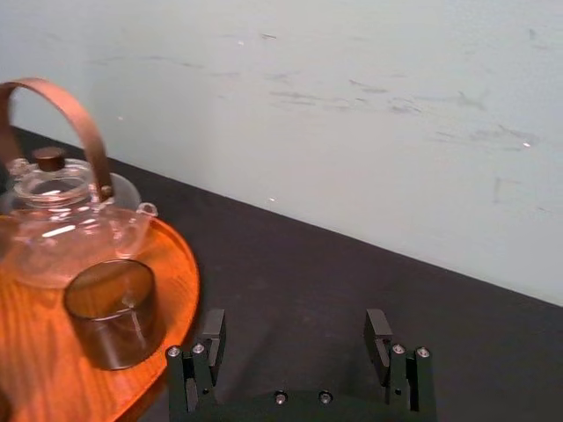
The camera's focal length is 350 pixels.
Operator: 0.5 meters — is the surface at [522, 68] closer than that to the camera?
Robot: Yep.
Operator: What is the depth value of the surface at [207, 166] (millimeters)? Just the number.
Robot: 513
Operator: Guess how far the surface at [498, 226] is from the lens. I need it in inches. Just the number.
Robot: 14.3
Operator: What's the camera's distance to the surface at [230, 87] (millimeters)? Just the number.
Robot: 433
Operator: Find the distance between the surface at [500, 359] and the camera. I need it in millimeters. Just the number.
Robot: 299
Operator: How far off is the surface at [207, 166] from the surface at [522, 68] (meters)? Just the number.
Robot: 0.390
